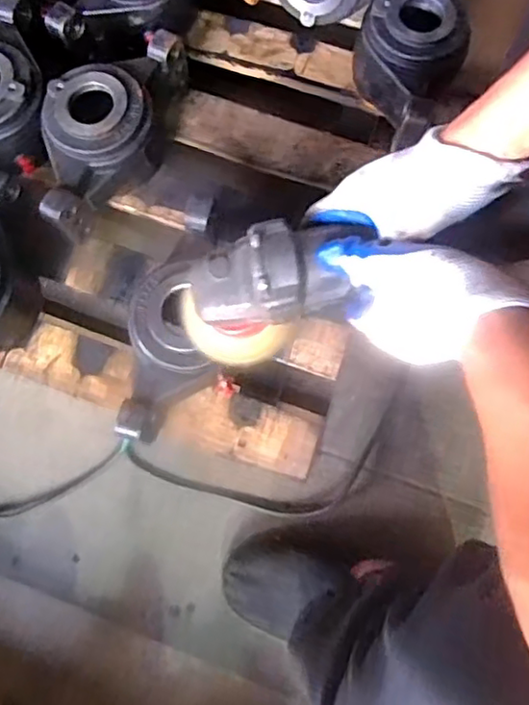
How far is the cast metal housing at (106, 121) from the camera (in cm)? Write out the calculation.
Edges: (166, 32), (72, 237)
True size ≈ 23.5 cm
Size in the image = √((166 − 72)² + (237 − 32)²) = 226 px
Focal length ≈ 630 px
Depth = focal length × true size ÷ size in the image = 630 × 23.5 ÷ 226 = 65.5 cm
